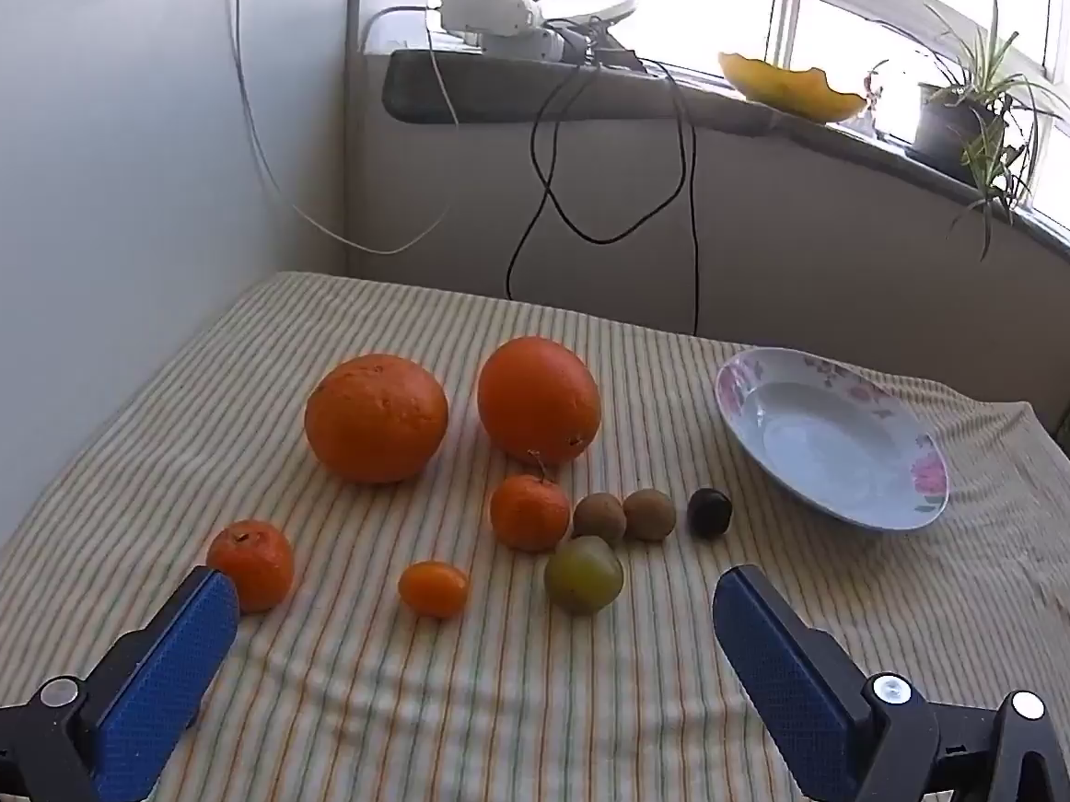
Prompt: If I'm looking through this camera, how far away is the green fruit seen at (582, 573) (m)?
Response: 0.220

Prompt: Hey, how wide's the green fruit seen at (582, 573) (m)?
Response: 0.033

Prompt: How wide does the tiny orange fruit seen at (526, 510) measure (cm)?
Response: 3.7

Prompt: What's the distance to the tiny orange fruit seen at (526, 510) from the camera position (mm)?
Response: 246

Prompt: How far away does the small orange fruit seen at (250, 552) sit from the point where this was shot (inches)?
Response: 8.2

